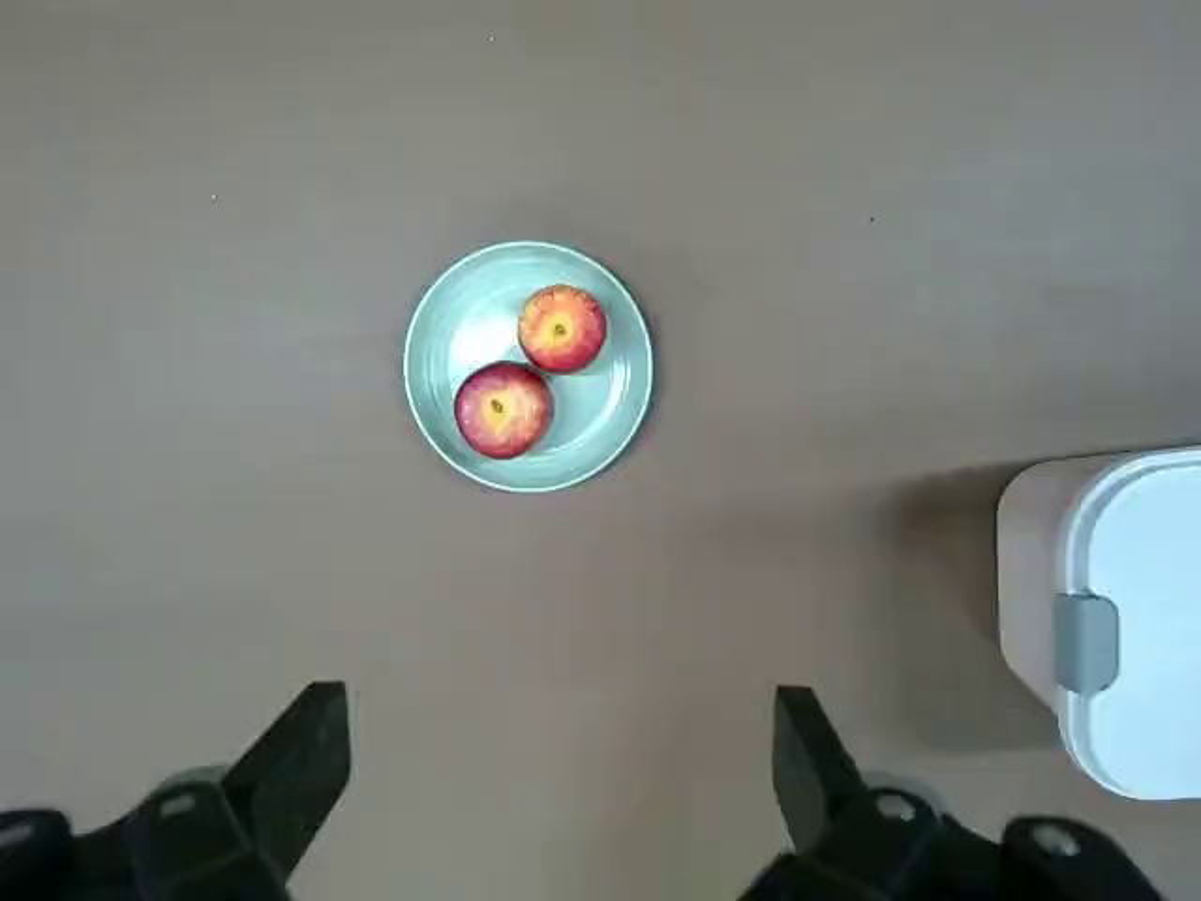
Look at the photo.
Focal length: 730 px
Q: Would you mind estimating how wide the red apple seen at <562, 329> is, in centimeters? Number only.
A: 6.2
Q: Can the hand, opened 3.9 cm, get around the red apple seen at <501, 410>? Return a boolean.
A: False
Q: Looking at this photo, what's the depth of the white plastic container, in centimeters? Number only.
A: 47.4
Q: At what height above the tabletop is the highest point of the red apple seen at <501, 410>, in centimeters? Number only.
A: 7.0
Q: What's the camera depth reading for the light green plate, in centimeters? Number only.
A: 59.7
